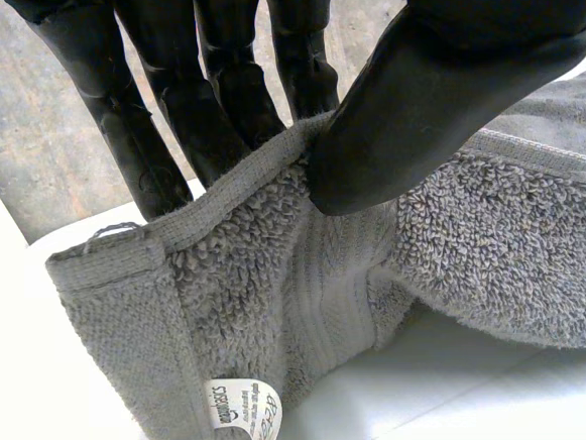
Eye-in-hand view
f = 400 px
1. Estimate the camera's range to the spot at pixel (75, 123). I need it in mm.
569 mm
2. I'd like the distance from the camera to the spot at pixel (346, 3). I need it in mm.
635 mm
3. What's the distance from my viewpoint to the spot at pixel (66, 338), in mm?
319 mm
